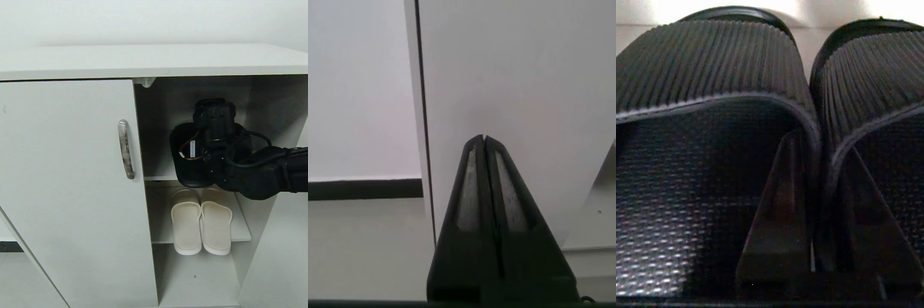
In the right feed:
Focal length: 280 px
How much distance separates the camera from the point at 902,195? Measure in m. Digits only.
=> 0.19
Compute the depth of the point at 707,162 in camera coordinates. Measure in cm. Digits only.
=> 21
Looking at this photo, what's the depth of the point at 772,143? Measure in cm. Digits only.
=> 21
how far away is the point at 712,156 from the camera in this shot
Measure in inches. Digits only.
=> 8
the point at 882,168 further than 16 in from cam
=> no
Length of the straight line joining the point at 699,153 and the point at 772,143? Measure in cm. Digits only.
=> 5
